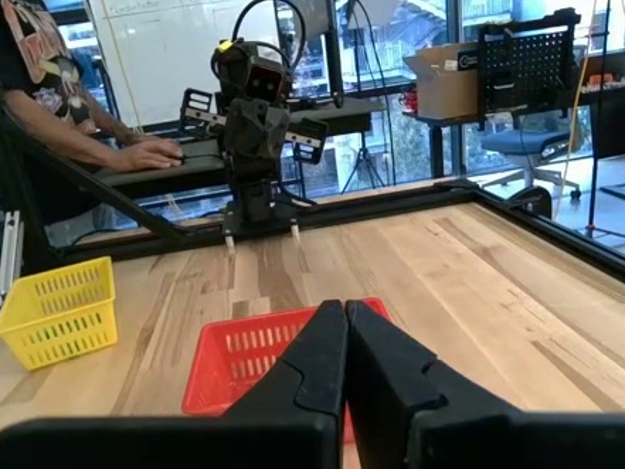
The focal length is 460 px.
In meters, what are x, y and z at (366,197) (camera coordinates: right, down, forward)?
(0.097, -0.066, 0.834)

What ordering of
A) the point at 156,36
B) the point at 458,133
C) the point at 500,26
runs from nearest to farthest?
the point at 500,26
the point at 156,36
the point at 458,133

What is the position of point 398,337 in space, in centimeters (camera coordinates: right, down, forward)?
(1.6, 1.9, 8.3)

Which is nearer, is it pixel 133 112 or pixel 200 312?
pixel 200 312

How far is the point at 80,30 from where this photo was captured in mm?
3165

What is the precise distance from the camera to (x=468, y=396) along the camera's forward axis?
0.06m

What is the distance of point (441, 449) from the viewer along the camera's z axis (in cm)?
4.8

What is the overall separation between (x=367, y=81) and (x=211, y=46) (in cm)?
119.8

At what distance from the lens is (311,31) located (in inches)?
48.81

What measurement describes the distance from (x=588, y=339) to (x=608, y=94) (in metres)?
2.60

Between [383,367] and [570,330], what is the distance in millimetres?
408

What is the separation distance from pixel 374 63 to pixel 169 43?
1496 mm

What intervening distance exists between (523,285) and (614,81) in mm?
2695

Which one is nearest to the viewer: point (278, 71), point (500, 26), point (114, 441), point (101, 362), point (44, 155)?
point (114, 441)

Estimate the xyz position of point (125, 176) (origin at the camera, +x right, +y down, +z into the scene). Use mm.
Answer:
(-461, -143, 1121)

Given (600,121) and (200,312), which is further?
(600,121)

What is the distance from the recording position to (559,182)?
3.37m

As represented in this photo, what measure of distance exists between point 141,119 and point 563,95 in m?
2.53

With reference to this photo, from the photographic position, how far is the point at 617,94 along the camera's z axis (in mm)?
2470

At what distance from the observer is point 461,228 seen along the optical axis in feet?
2.23

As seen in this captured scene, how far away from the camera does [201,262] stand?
2.233 feet

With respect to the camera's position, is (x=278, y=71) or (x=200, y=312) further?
(x=278, y=71)

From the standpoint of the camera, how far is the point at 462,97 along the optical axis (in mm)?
2343
